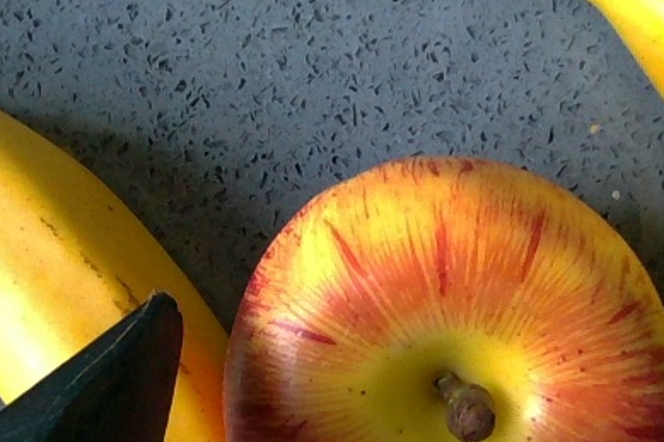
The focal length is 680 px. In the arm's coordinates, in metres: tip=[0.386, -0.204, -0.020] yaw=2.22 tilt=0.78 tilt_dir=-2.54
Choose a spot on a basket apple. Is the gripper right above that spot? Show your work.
Basket apple: at (451, 391)
Spot straight below the gripper: (447, 316)
Gap right in the image ≈ 0.001 m
Gap up in the image ≈ -0.011 m
Image right, in the arm's axes = (cos(yaw), sin(yaw)) = (cos(2.22), sin(2.22)) = (-0.605, 0.797)
Image up, in the arm's axes = (-sin(yaw), cos(yaw)) = (-0.797, -0.605)
Move = gap right × image right + gap up × image up = 0.001 × (-0.605, 0.797) + (-0.011) × (-0.797, -0.605) = (0.008, 0.007) m
Target = tip + move = (0.386, -0.204) + (0.008, 0.007) = (0.394, -0.197) m
Distance to move = √(0.008² + 0.007²) = 0.011 m
Lined up (within 0.02 m)? 0.011 < 0.02, so yes
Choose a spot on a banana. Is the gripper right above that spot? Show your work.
Banana: at (16, 243)
Spot straight below the gripper: (447, 316)
Gap right in the image ≈ -0.075 m
Gap up in the image ≈ 0.013 m
Image right, in the arm's axes = (cos(yaw), sin(yaw)) = (cos(2.22), sin(2.22)) = (-0.605, 0.797)
Image up, in the arm's axes = (-sin(yaw), cos(yaw)) = (-0.797, -0.605)
Move = gap right × image right + gap up × image up = -0.075 × (-0.605, 0.797) + 0.013 × (-0.797, -0.605) = (0.035, -0.068) m
Target = tip + move = (0.386, -0.204) + (0.035, -0.068) = (0.421, -0.272) m
Distance to move = √(0.035² + (-0.068)²) = 0.076 m
Lined up (within 0.02 m)? 0.076 ≥ 0.02, so no
